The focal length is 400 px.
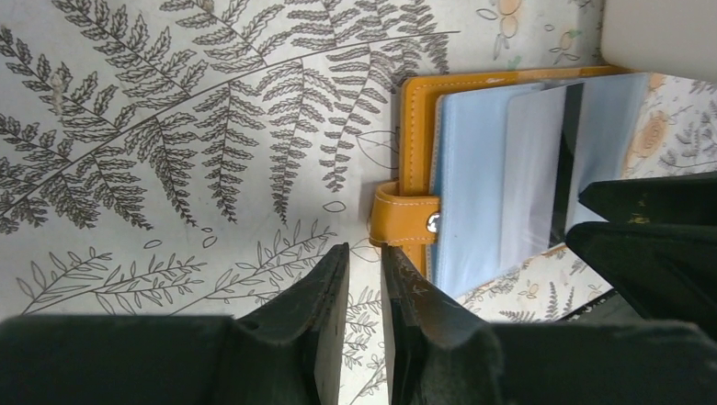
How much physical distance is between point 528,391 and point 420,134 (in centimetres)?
12.6

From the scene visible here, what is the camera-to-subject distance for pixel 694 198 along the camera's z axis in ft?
0.584

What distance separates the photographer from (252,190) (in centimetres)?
13.5

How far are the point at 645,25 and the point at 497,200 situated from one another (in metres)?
0.099

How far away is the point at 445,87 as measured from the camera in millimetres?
148

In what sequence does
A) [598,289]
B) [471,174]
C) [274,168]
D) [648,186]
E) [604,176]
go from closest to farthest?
[274,168] → [471,174] → [648,186] → [604,176] → [598,289]

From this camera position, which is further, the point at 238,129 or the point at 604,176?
the point at 604,176

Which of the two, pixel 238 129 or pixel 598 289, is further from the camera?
pixel 598 289

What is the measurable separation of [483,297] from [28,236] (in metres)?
0.195

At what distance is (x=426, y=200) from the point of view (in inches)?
5.97

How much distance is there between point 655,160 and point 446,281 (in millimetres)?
192

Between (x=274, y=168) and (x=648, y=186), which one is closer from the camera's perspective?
(x=274, y=168)

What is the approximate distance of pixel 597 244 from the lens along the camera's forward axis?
0.169 m

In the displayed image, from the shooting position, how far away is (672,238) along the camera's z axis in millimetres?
148

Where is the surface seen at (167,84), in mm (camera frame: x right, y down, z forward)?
(-54, -33, 113)

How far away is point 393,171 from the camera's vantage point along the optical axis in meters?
0.159

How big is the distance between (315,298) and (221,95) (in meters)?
0.070

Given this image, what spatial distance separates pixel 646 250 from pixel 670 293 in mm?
20

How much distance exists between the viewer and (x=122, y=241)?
4.77 inches

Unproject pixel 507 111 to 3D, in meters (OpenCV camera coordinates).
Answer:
(0.061, -0.037, 0.159)

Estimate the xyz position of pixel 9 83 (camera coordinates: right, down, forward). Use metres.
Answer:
(-0.085, -0.029, 0.098)

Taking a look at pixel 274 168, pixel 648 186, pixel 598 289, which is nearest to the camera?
pixel 274 168

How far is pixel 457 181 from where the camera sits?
156mm
